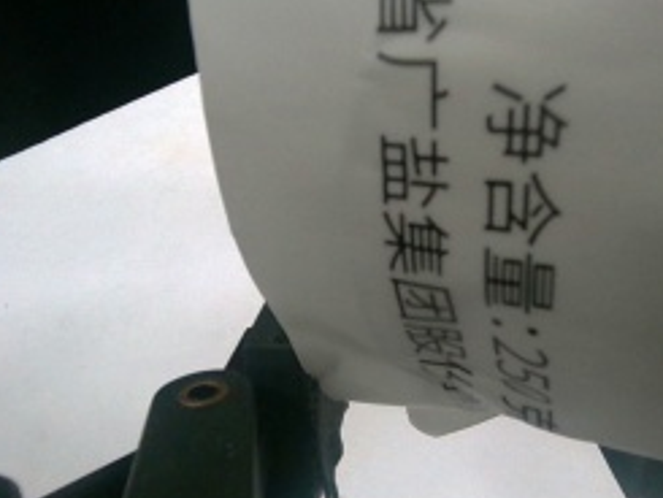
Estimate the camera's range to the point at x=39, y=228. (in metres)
0.312 m.

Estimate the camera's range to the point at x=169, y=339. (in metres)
0.239 m.

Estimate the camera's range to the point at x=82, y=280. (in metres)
0.275 m.

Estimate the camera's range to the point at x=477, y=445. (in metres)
0.185 m.

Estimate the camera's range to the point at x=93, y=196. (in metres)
0.334 m.

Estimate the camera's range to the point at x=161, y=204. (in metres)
0.321 m.

